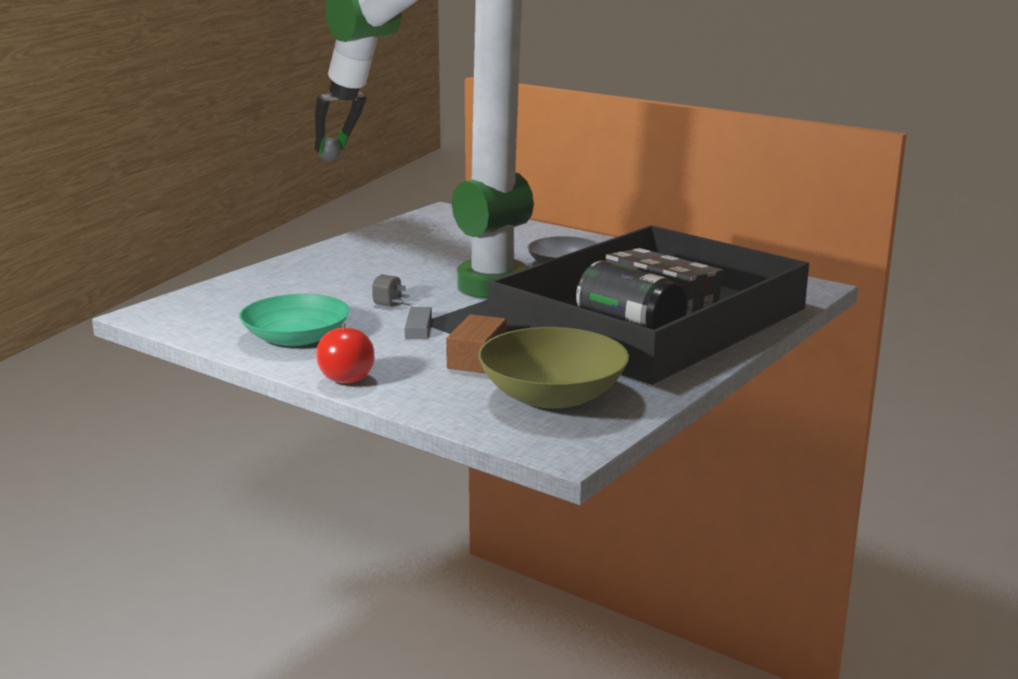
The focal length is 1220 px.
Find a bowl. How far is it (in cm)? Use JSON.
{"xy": [553, 365], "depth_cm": 164.8}
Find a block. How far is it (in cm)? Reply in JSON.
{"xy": [472, 341], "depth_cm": 164.5}
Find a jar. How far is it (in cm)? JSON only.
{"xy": [631, 295], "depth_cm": 173.8}
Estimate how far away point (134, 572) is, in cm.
280.3
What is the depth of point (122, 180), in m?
4.393
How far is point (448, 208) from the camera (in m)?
2.427
